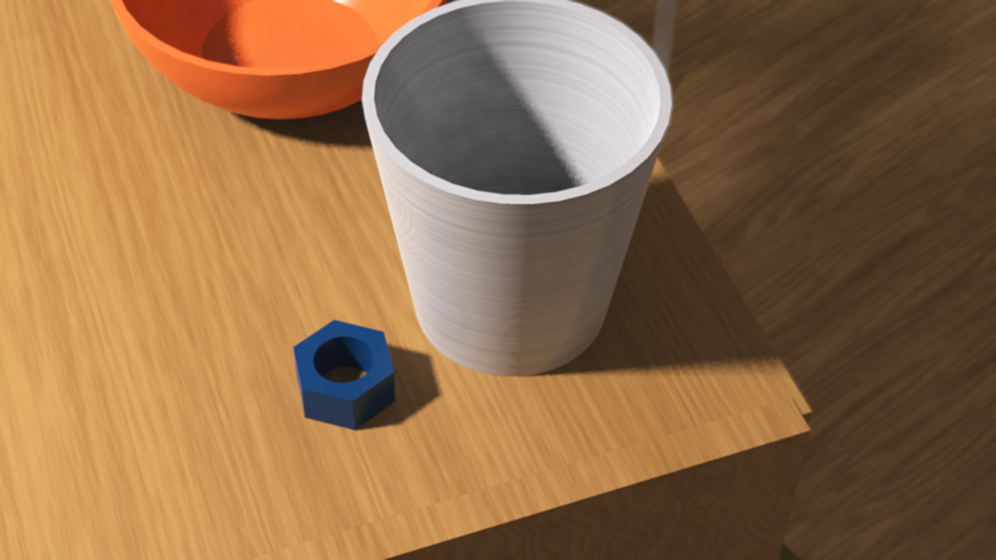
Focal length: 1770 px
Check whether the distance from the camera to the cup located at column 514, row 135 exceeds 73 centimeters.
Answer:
no
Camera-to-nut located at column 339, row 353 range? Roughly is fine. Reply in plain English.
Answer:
About 50 centimeters.
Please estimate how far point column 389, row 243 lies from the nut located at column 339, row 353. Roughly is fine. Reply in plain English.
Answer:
About 5 centimeters, straight-line.
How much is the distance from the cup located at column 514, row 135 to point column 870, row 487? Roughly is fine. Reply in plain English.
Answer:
roughly 184 centimeters
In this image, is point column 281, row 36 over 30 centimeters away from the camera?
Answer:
yes
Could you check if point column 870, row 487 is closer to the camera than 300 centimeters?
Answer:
yes
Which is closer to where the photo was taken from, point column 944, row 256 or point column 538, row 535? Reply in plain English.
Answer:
Looks like point column 538, row 535.
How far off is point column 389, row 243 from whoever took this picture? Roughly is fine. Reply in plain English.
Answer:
54 centimeters, roughly.
